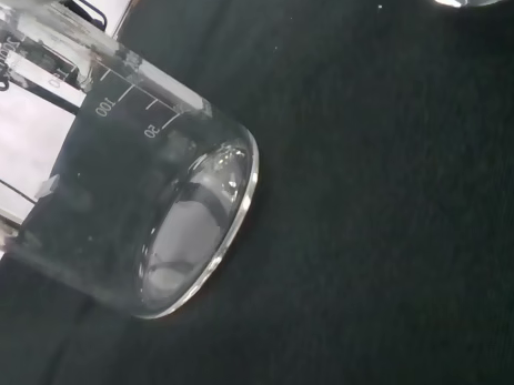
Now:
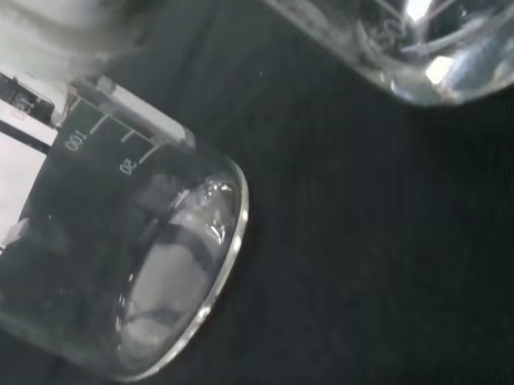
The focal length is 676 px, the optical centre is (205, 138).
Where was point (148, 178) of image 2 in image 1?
[169, 142]
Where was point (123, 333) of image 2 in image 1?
[145, 279]
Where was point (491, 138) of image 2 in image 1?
[465, 115]
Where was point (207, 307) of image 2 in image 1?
[218, 257]
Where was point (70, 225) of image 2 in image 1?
[99, 182]
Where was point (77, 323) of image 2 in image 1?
[104, 268]
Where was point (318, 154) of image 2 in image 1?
[321, 125]
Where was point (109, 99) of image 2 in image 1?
[135, 71]
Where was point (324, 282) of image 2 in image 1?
[319, 237]
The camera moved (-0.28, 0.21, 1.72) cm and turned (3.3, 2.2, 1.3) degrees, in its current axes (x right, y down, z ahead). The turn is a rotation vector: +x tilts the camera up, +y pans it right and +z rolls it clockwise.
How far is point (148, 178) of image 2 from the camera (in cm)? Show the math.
Same point in image 1: (169, 142)
Lens distortion: small
With the camera's turn undone = (169, 142) rotated by (-3.3, -2.2, -1.3) degrees = (143, 182)
Disparity in x = 143 - 148 = -5 px, too small to triangulate
Depth by eye ≈ 16.2 cm
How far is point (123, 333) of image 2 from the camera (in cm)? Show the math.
Same point in image 1: (145, 279)
Lens distortion: small
With the camera's turn undone = (145, 279) rotated by (-3.3, -2.2, -1.3) degrees = (121, 322)
Disparity in y = 322 - 333 = -11 px
Pixels from centre = 322 - 138 = 184 px
Depth = (focal length * move down - pixels from centre * move ahead) / disparity = (676 * 0.21 - 184 * 1.72) / (-11) = (141.96 - 316.48) / (-11) = -174.52 / (-11) = 15.9 cm
